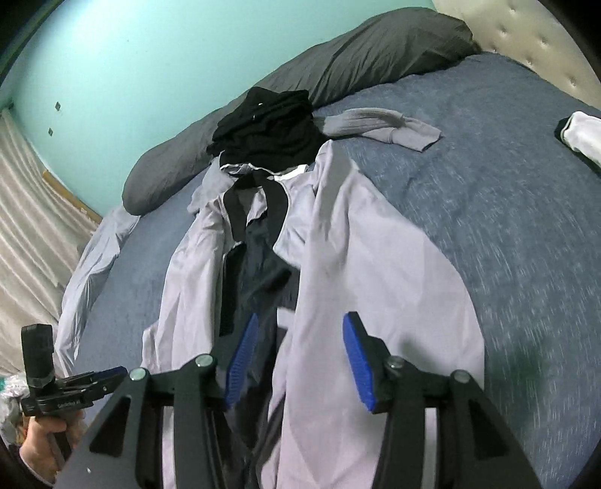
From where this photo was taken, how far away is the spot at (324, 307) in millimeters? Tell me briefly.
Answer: Somewhere near 187 millimeters.
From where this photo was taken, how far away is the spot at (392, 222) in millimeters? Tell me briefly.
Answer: Somewhere near 203 millimeters.
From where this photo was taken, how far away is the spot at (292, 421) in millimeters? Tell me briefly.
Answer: Somewhere near 140 millimeters.
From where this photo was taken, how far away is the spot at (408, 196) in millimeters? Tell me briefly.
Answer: Somewhere near 273 millimeters.
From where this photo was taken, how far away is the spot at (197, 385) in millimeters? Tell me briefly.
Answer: Somewhere near 68 millimeters.
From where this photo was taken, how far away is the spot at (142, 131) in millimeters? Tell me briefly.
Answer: Somewhere near 885 millimeters.
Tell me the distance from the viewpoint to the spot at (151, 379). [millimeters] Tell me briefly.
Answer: Roughly 72 millimeters.
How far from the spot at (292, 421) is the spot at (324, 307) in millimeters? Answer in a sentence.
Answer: My estimate is 97 millimeters.
